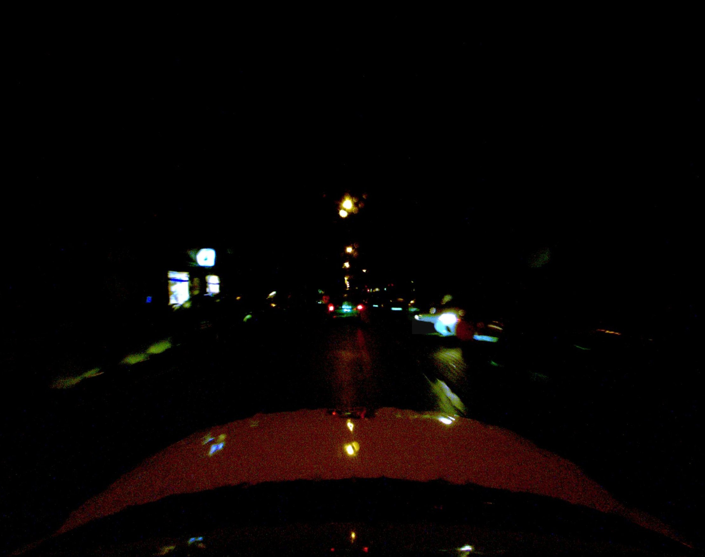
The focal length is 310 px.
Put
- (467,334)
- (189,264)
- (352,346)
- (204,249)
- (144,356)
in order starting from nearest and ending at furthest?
1. (144,356)
2. (467,334)
3. (352,346)
4. (189,264)
5. (204,249)

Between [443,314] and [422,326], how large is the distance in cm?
80

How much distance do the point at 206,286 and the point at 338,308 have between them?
7698 millimetres

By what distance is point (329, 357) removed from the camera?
7.58m

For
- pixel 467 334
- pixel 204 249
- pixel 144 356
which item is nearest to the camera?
pixel 144 356

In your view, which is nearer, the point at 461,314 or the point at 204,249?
the point at 461,314

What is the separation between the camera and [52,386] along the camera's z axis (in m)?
4.42

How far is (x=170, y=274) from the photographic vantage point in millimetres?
13912

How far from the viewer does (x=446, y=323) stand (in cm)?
918

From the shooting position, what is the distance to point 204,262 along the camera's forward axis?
16.3 meters

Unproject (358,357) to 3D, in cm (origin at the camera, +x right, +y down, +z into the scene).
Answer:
(15, 194, 759)

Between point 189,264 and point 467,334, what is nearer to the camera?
point 467,334

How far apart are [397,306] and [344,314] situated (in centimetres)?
313

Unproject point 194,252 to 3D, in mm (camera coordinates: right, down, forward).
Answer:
(-8413, -1334, 16265)

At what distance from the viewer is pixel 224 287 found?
1984 cm

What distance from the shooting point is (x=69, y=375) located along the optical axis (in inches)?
182

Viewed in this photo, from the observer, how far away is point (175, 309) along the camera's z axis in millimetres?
7645

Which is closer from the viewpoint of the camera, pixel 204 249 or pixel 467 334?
pixel 467 334

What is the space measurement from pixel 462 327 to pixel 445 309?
229 cm

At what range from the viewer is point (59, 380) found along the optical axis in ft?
14.7

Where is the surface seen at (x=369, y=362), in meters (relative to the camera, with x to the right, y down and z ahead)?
(0.38, 1.87, 6.83)

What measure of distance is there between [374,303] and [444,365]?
1656 centimetres

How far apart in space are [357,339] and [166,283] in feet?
29.6
